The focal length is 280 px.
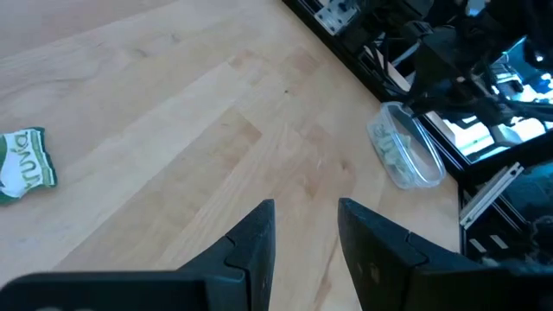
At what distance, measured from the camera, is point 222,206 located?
255mm

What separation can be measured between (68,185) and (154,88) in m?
0.118

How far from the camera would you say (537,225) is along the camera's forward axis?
0.614m

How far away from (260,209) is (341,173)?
11.47 inches

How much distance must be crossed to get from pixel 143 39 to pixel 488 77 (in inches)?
15.49

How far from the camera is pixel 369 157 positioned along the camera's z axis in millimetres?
427

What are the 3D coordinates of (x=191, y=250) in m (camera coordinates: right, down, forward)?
(-0.070, 0.074, 0.223)

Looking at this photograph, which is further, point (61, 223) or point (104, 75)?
point (104, 75)

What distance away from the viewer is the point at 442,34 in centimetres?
33.7

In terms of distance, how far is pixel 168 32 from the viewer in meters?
0.313

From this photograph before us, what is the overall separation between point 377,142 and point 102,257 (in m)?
0.392

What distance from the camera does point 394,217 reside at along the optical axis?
0.395 meters

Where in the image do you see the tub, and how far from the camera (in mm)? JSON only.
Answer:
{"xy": [406, 155], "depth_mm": 411}

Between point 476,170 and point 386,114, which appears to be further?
point 476,170

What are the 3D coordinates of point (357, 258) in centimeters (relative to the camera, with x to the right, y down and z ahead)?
(2.4, 3.1, 8.6)

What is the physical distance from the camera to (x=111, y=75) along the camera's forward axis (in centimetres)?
25.2

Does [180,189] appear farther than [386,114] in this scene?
No

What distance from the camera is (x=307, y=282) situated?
0.269m
